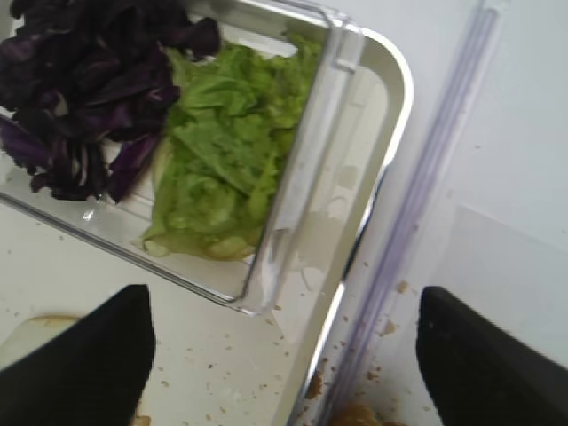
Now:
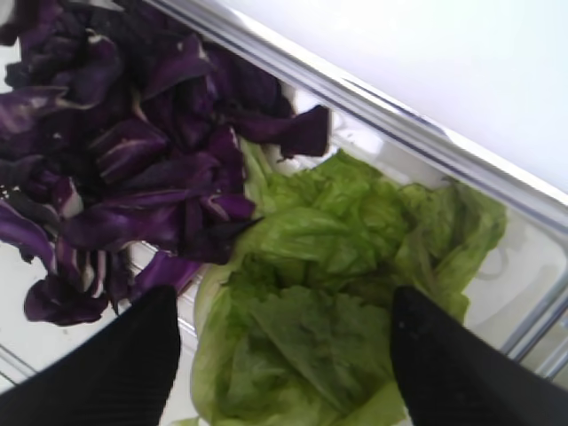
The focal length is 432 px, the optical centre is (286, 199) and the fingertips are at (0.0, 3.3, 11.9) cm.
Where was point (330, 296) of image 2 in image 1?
[228, 120]
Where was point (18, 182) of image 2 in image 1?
[24, 100]
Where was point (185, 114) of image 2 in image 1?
[129, 40]
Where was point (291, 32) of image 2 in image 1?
out of view
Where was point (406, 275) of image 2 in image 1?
[274, 100]
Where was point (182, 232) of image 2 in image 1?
[135, 120]
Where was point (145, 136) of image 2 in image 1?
[105, 59]
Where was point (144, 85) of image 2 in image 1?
[100, 21]
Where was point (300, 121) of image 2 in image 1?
[199, 26]
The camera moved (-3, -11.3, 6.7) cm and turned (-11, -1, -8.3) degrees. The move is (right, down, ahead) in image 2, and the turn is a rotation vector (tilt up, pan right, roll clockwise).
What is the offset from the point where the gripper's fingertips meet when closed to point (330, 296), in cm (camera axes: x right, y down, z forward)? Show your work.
Match in image 1: (228, 120)
Lens distortion: small
Corrected for the turn = (228, 120) rotated by (11, 1, 8.3) degrees = (251, 23)
Shift in y = 23 - 296 = -273 px
Pixels from centre = 23 - 199 = -176 px
Depth = (focal length × move down - pixels from centre × move ahead) / shift = (432 × (-11.3) - (-176) × 6.7) / (-273) = (-4881.6 - (-1179.2)) / (-273) = -3702.4 / (-273) = 13.6 cm
Right of the camera = (x - centre x) × depth / focal length = (330 - 286) × 13.6 / 432 = 1.4 cm
Down from the camera = (y - centre y) × depth / focal length = (296 - 199) × 13.6 / 432 = 3.1 cm
Offset = (right, down, depth) - fingertips = (1.4, 3.1, 13.6) - (0.0, 3.3, 11.9) = (1.4, -0.2, 1.7) cm
Would the fingertips close on that exact spot? no
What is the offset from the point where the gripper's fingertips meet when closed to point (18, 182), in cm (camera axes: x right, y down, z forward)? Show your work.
Match in image 1: (24, 100)
Lens distortion: small
Corrected for the turn = (24, 100) rotated by (11, 1, 8.3) degrees = (39, -31)
Shift in y = -31 - 182 = -213 px
Pixels from centre = -31 - 199 = -230 px
Depth = (focal length × move down - pixels from centre × move ahead) / shift = (432 × (-11.3) - (-230) × 6.7) / (-213) = (-4881.6 - (-1541)) / (-213) = -3340.6 / (-213) = 15.7 cm
Right of the camera = (x - centre x) × depth / focal length = (18 - 286) × 15.7 / 432 = -9.7 cm
Down from the camera = (y - centre y) × depth / focal length = (182 - 199) × 15.7 / 432 = -0.6 cm
Offset = (right, down, depth) - fingertips = (-9.7, -0.6, 15.7) - (0.0, 3.3, 11.9) = (-9.7, -3.9, 3.8) cm
Would the fingertips close on that exact spot? no
